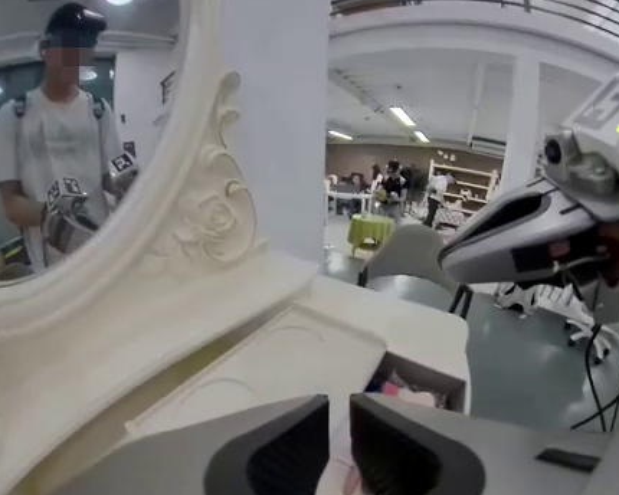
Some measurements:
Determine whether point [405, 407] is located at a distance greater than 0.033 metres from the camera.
yes

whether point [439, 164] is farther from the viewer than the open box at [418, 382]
yes

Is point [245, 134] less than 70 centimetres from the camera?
yes

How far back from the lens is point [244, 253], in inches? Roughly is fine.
That's 15 inches.

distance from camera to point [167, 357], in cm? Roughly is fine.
19 centimetres.

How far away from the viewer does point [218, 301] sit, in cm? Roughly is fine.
It's about 29 centimetres away.

